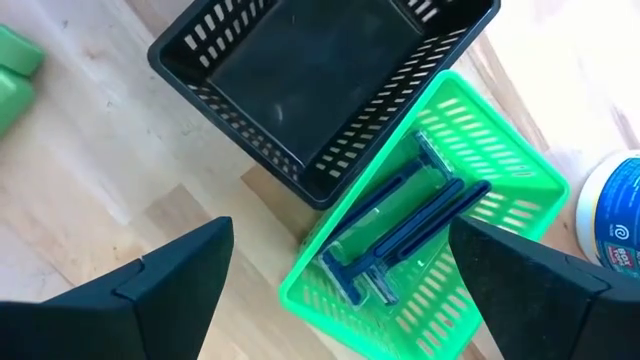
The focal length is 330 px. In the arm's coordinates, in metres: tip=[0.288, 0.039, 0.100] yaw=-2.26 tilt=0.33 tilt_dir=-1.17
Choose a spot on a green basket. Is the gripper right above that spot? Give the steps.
Green basket: pixel (423, 329)
Where the gripper would land: (324, 210)
Gap right in the image: about 0.071 m
Gap up in the image: about -0.085 m
Image right, in the arm's axes = (cos(yaw), sin(yaw)) = (cos(-2.26), sin(-2.26)) = (-0.636, -0.772)
Image up, in the arm's axes = (-sin(yaw), cos(yaw)) = (0.772, -0.636)
Move = gap right * image right + gap up * image up = 0.071 * (-0.636, -0.772) + (-0.085) * (0.772, -0.636) = (-0.111, -0.001) m
Target = tip + move = (0.288, 0.039) + (-0.111, -0.001) = (0.177, 0.038) m
Distance to move = sqrt((-0.111)^2 + (-0.001)^2) = 0.111 m
Lined up (within 0.02 m)? 0.111 >= 0.02, so no
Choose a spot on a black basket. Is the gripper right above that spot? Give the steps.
Black basket: pixel (305, 73)
Where the gripper would land: (324, 210)
Gap right in the image: about -0.004 m
Gap up in the image: about 0.081 m
Image right, in the arm's axes = (cos(yaw), sin(yaw)) = (cos(-2.26), sin(-2.26)) = (-0.636, -0.772)
Image up, in the arm's axes = (-sin(yaw), cos(yaw)) = (0.772, -0.636)
Move = gap right * image right + gap up * image up = -0.004 * (-0.636, -0.772) + 0.081 * (0.772, -0.636) = (0.065, -0.048) m
Target = tip + move = (0.288, 0.039) + (0.065, -0.048) = (0.353, -0.009) m
Distance to move = sqrt(0.065^2 + (-0.048)^2) = 0.081 m
Lined up (within 0.02 m)? 0.081 >= 0.02, so no
